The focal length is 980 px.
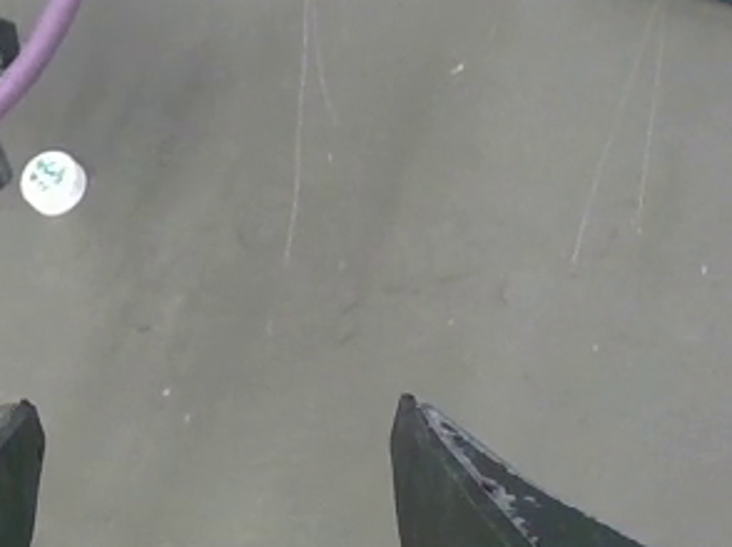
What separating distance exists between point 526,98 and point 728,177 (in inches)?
3.54

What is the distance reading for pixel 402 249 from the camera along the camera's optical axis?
43.1cm

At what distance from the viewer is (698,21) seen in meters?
0.446

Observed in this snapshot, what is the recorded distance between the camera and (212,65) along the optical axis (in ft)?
1.583

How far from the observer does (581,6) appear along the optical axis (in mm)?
459

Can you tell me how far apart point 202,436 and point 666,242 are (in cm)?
20.8

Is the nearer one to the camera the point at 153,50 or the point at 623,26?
the point at 623,26

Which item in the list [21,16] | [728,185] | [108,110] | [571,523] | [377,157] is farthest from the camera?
[21,16]

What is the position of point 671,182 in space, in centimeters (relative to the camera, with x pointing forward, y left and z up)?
(42.2, -12.4, 3.7)

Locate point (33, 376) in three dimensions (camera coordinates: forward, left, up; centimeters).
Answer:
(43.9, 15.5, -4.8)

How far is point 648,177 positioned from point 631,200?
0.040ft

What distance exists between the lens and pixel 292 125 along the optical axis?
46.3cm

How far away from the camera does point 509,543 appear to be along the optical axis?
0.094 metres

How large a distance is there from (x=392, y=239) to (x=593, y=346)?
96 mm

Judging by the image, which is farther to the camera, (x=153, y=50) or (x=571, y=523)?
(x=153, y=50)

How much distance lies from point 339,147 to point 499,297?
0.103 m

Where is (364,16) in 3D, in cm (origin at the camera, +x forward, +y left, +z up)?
(47.8, 0.2, 12.5)

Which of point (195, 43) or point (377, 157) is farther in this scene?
point (195, 43)

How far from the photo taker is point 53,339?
44.4 centimetres

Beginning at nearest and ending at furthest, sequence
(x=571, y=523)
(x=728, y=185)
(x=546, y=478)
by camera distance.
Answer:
(x=571, y=523)
(x=546, y=478)
(x=728, y=185)

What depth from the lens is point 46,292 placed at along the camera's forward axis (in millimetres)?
454

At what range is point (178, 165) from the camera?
18.36 inches

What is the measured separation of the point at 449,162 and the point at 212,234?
0.112 meters
